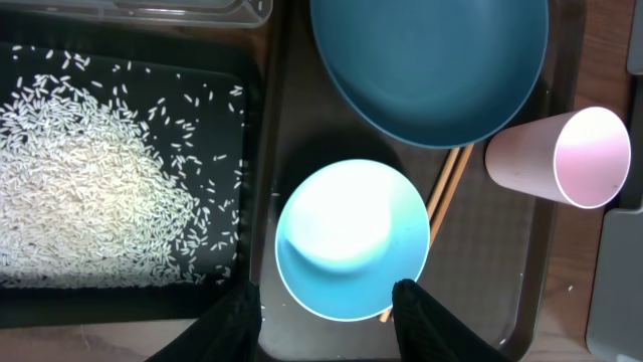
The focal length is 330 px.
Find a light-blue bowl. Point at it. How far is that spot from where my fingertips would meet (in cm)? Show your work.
Where the fingertips would meet: at (320, 297), depth ≈ 9.5 cm
Light-blue bowl: at (340, 278), depth ≈ 28.0 cm
Forward = object depth - fingertip depth = 28.0 - 9.5 = 18.5 cm
Right of the fingertips ≈ 1.5 cm
Down from the fingertips ≈ 4.9 cm
Distance = sqrt(forward^2 + right^2 + down^2) = sqrt(18.5^2 + 1.5^2 + 4.9^2) = 19.2 cm
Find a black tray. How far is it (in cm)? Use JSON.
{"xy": [485, 269], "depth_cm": 32.7}
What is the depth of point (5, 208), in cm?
21.9
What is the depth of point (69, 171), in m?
0.227
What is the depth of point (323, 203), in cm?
27.6
